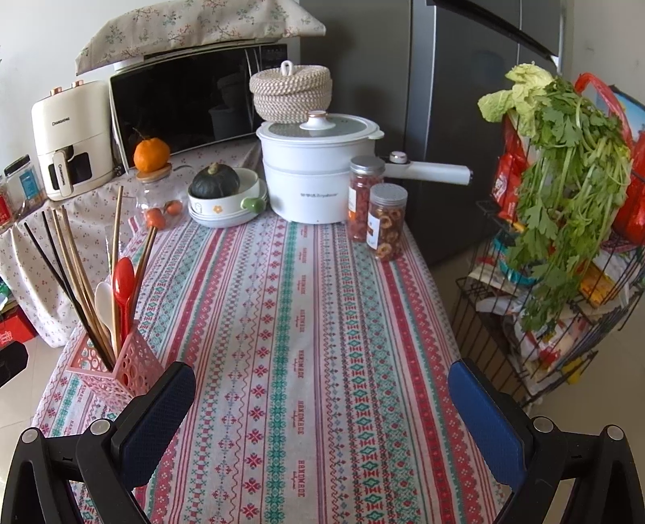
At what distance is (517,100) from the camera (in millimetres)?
278

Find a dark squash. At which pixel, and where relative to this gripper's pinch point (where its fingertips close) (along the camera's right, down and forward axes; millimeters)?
[226, 194], offset (-195, -190, 429)

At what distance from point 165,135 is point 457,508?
86.5 centimetres

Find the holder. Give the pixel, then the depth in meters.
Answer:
(117, 373), 0.223 meters

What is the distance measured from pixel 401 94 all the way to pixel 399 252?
40.6 centimetres

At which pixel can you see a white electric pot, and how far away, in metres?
[319,177], 0.506 metres

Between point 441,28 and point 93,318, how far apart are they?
31.29 inches

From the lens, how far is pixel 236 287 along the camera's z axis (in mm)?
461

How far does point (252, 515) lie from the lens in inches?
8.11

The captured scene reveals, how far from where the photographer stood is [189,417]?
0.29 m

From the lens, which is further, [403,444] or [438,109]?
[438,109]

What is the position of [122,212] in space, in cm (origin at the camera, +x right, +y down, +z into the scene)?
(-55.3, -16.1, 67.0)

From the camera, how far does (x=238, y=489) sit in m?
0.23

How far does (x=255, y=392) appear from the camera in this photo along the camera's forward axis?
32.3 centimetres

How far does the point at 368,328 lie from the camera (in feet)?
1.30

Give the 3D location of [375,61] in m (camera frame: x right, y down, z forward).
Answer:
(0.135, -0.544, 0.626)

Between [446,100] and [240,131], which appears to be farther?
[240,131]

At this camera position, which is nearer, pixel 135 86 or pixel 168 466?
pixel 168 466

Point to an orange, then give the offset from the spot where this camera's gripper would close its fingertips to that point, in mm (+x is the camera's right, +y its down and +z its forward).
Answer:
[152, 155], offset (-357, -277, 380)

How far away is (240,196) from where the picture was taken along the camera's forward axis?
1.801ft

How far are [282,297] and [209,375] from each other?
0.533ft
